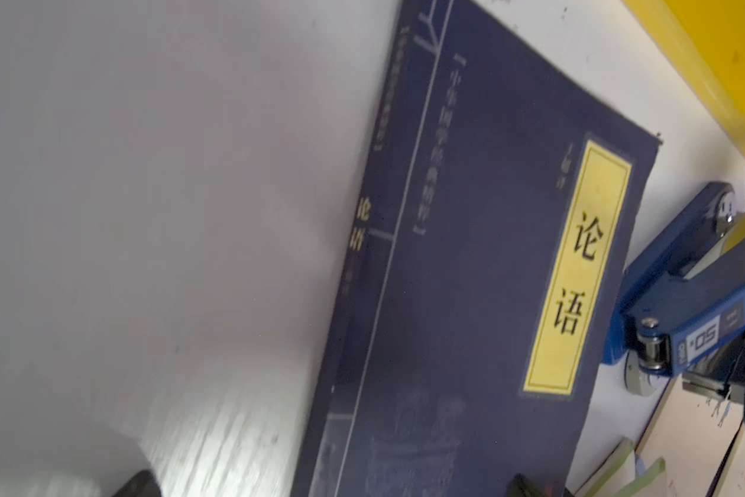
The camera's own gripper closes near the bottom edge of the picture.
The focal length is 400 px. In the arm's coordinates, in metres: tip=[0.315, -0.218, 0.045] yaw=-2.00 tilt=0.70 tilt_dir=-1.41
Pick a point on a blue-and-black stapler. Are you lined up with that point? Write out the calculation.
Blue-and-black stapler: pixel (690, 294)
Spot straight below the gripper: (283, 443)
Gap right in the picture ≈ 0.191 m
Gap up in the picture ≈ 0.027 m
Picture right, in the arm's axes = (cos(yaw), sin(yaw)) = (cos(-2.00), sin(-2.00)) = (-0.416, -0.909)
Picture up, in the arm's axes = (-sin(yaw), cos(yaw)) = (0.909, -0.416)
Move = gap right * picture right + gap up * picture up = 0.191 * (-0.416, -0.909) + 0.027 * (0.909, -0.416) = (-0.055, -0.185) m
Target = tip + move = (0.315, -0.218) + (-0.055, -0.185) = (0.260, -0.403) m
Distance to move = sqrt((-0.055)^2 + (-0.185)^2) = 0.193 m
Lined up (within 0.02 m)? 0.193 >= 0.02, so no
